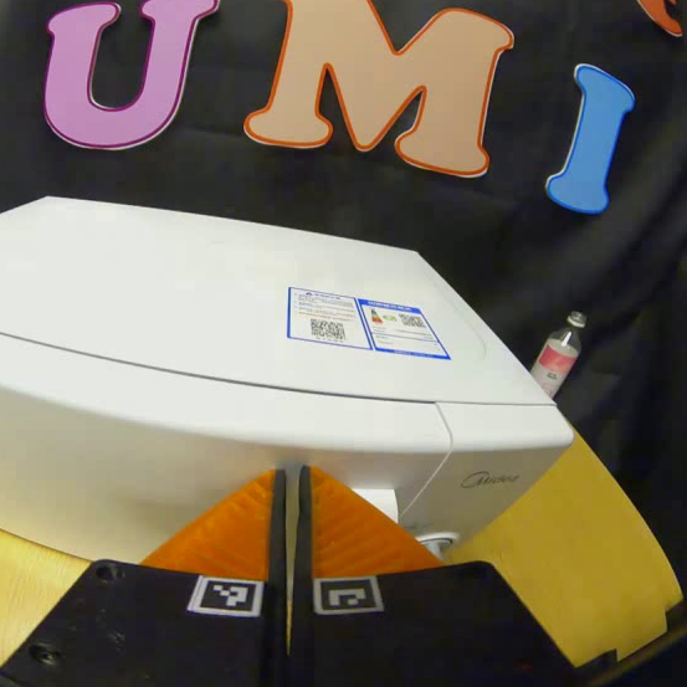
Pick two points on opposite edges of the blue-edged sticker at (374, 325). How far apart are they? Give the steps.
Actual span: about 8.0 cm
Opposite edges: (287, 311), (437, 336)
Span in pixels = sqrt((437 - 287)^2 + (336 - 311)^2) = 152 px
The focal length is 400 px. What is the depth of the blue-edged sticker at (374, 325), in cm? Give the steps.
Distance from the camera = focal length * actual span / span in pixels = 400 * 8.0 / 152 = 21.1 cm
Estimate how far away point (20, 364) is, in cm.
11.7
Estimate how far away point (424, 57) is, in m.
0.423
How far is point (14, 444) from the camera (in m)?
0.122
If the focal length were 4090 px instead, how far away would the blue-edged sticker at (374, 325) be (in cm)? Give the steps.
Distance from the camera = focal length * actual span / span in pixels = 4090 * 8.0 / 152 = 215.3 cm
